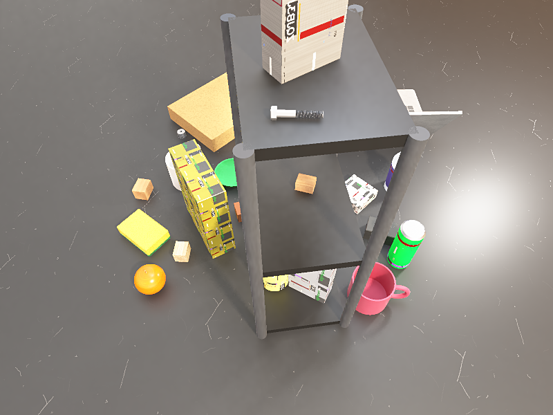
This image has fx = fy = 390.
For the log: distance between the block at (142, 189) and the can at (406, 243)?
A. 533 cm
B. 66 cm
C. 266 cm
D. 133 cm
B. 66 cm
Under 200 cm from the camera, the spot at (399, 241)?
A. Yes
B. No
A. Yes
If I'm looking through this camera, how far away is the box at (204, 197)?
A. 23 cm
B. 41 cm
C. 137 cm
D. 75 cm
D. 75 cm
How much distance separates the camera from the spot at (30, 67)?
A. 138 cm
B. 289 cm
A. 138 cm
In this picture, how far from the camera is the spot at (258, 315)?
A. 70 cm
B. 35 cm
A. 70 cm
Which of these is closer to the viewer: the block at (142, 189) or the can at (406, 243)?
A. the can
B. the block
A. the can
